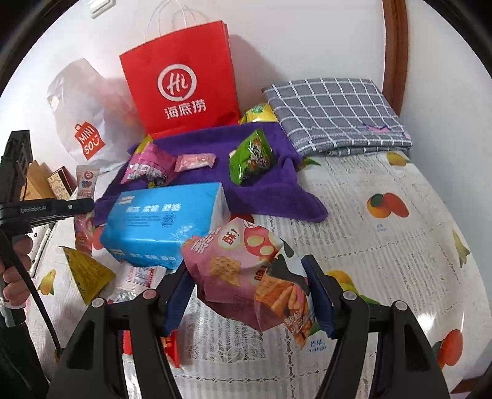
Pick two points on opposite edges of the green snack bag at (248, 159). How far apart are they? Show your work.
Actual size ≈ 5.4 cm
Endpoints: (240, 143), (257, 174)
Apparent size = √((257 − 240)² + (174 − 143)²) = 35 px
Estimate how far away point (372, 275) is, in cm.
17.1
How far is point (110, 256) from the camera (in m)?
0.22
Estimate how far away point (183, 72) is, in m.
0.28
